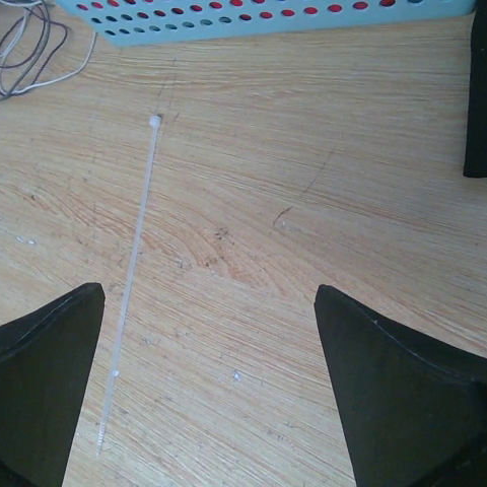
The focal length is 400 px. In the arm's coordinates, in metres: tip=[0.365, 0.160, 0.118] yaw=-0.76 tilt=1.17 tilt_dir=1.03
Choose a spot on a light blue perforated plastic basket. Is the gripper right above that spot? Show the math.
Light blue perforated plastic basket: pixel (129, 22)
Where the gripper would land: (290, 313)
Offset right in the picture ≈ -0.102 m
Offset up in the picture ≈ 0.216 m
Picture right, in the arm's axes = (cos(yaw), sin(yaw)) = (cos(-0.76), sin(-0.76)) = (0.725, -0.689)
Picture up, in the arm's axes = (-sin(yaw), cos(yaw)) = (0.689, 0.725)
Move = offset right × picture right + offset up × picture up = -0.102 × (0.725, -0.689) + 0.216 × (0.689, 0.725) = (0.075, 0.227) m
Target = tip + move = (0.365, 0.160) + (0.075, 0.227) = (0.440, 0.387) m
Length of the move = √(0.075² + 0.227²) = 0.239 m
Lined up (within 0.02 m)? 0.239 ≥ 0.02, so no
